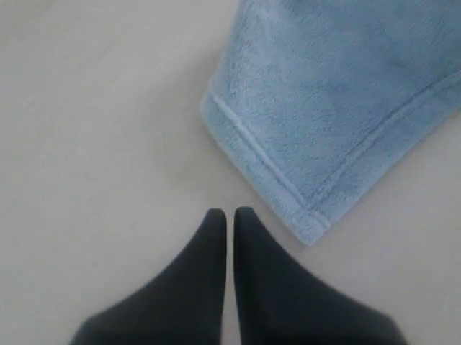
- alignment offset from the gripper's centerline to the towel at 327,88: 6.5 cm right, then 3.1 cm up
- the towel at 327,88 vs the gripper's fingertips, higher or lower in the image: higher
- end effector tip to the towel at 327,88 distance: 15.9 cm
